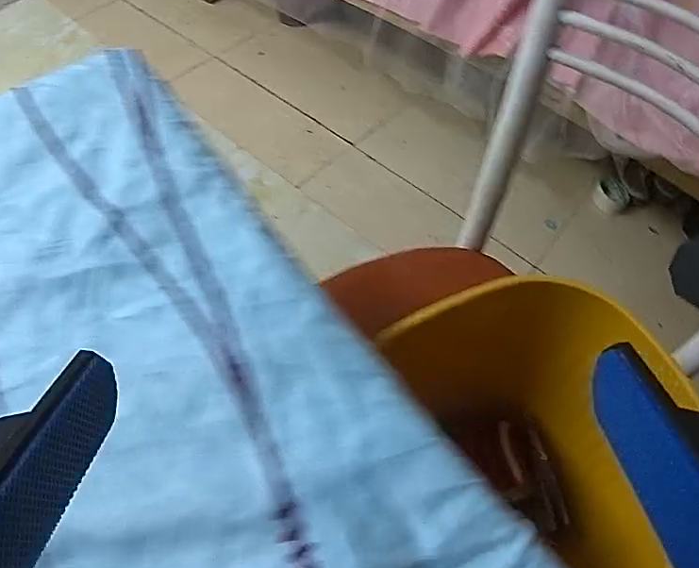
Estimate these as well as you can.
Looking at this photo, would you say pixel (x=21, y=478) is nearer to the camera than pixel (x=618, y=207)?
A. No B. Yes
B
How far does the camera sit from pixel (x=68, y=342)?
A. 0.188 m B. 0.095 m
A
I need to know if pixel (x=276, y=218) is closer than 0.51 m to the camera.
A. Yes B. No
B
